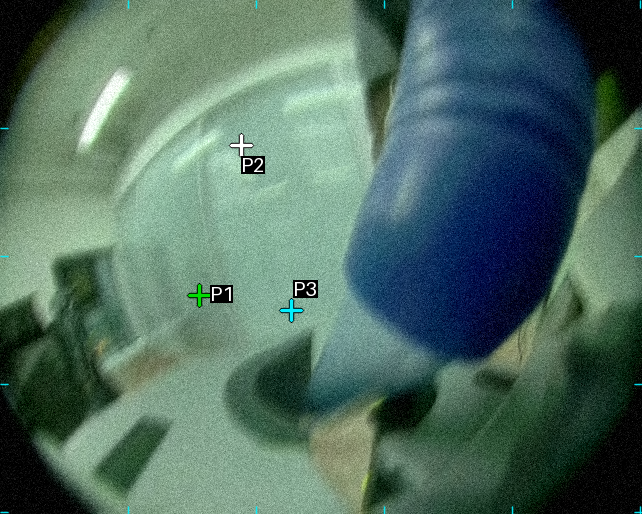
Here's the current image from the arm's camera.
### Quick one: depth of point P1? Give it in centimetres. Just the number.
119

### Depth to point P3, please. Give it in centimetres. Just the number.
111

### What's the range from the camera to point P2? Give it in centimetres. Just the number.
91

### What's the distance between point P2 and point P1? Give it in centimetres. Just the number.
139

